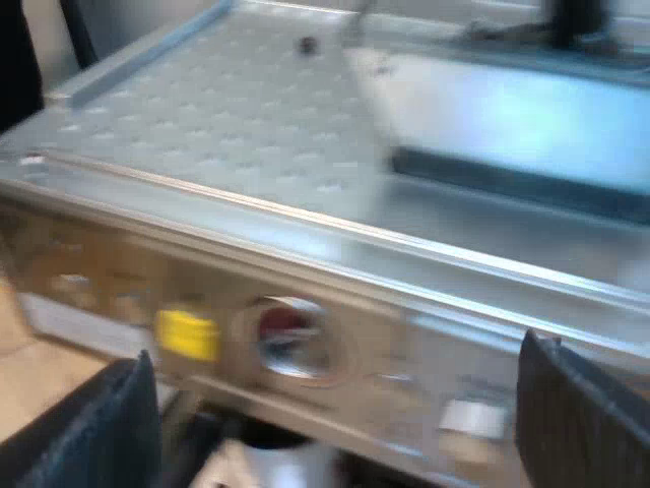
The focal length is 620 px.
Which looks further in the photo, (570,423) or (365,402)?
(365,402)

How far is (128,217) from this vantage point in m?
0.231

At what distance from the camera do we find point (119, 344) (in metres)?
0.274

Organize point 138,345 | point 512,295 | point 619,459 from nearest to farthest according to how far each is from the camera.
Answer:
point 619,459 → point 512,295 → point 138,345

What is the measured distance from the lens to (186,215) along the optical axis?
229 millimetres

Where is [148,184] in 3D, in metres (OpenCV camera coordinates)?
(-0.074, -0.028, 0.247)

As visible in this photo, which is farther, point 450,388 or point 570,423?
point 450,388

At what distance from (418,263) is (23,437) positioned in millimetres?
144

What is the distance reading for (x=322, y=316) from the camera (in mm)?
211

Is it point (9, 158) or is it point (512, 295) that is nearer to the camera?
point (512, 295)

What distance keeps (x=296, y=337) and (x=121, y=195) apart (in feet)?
0.285

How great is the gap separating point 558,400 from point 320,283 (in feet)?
0.381

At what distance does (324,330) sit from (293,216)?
0.142ft

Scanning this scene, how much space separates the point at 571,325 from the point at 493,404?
4.0 cm

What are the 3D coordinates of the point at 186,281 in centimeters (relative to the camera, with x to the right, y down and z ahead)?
(-5.5, 1.0, 23.3)

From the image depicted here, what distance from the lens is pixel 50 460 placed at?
0.255 feet

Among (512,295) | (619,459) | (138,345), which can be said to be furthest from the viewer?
(138,345)

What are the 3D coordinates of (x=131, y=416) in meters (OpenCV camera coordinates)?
(-0.032, 0.026, 0.100)

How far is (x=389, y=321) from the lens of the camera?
0.656 ft

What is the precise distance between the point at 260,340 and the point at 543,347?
0.148m

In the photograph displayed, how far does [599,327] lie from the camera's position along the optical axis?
18.4 centimetres

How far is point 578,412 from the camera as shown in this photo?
0.300 ft

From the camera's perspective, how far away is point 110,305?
261 mm
